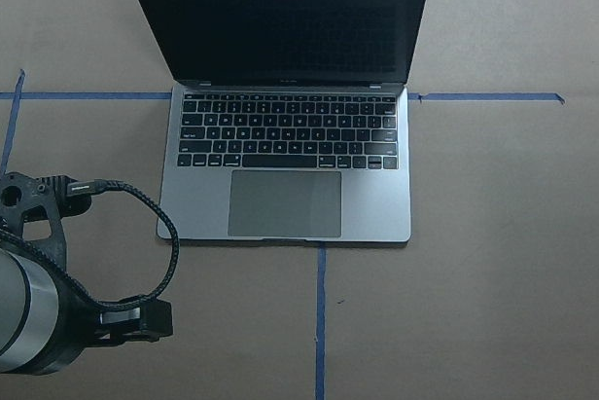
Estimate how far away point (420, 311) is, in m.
0.798
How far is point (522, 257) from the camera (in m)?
0.824
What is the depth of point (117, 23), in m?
0.933
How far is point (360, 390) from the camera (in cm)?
76.4
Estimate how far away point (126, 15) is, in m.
0.939
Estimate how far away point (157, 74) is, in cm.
90.4
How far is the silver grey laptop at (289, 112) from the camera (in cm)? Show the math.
Opposite edges: (169, 112), (409, 112)
Actual span ≈ 31.3 cm
Span in the image = 409 - 169 = 240 px
Focal length ≈ 680 px
Depth = focal length * actual span / span in the image = 680 * 31.3 / 240 = 88.7 cm
